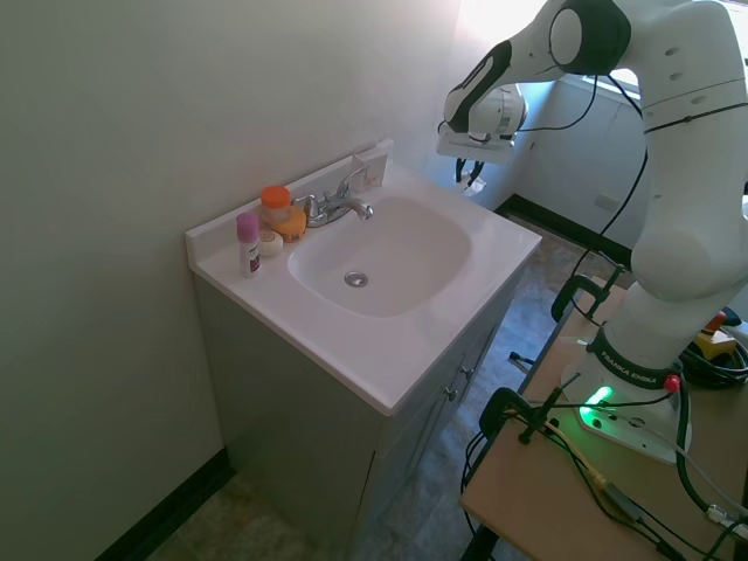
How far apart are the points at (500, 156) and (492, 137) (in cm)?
7.3
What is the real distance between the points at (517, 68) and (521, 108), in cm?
18.0
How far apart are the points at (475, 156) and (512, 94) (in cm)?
22.0
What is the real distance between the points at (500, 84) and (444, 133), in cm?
29.7
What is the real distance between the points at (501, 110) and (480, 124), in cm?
5.2
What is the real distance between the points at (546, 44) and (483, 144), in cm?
40.3
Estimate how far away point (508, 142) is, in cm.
115.0
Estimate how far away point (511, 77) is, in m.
0.84
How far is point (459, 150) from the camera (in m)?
1.19
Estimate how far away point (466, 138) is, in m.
1.16
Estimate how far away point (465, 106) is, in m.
0.95
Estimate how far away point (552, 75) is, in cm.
82.2
